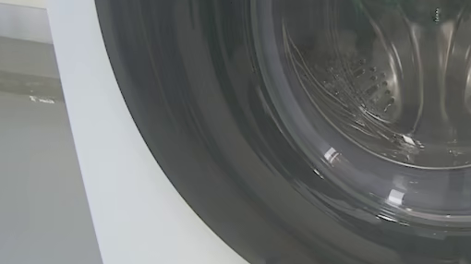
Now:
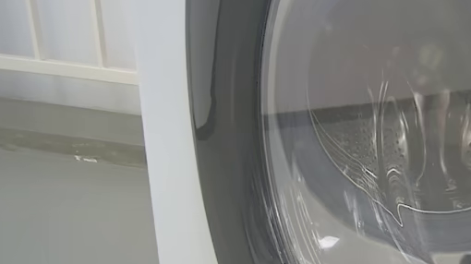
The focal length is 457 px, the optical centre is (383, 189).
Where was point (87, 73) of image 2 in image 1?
[38, 2]
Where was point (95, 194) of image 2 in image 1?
[52, 140]
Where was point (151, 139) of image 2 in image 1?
[68, 77]
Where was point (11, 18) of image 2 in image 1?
out of view
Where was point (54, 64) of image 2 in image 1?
out of view
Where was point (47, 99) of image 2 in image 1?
out of view
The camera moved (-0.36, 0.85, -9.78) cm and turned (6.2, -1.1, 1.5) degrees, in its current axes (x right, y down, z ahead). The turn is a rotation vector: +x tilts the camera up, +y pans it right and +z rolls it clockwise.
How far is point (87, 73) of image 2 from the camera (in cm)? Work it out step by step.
Same point in image 1: (38, 2)
Lens distortion: too large to triangulate
Estimated depth ≈ 109.6 cm
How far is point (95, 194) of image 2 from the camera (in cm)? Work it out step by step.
Same point in image 1: (52, 140)
Lens distortion: too large to triangulate
Estimated depth ≈ 107.6 cm
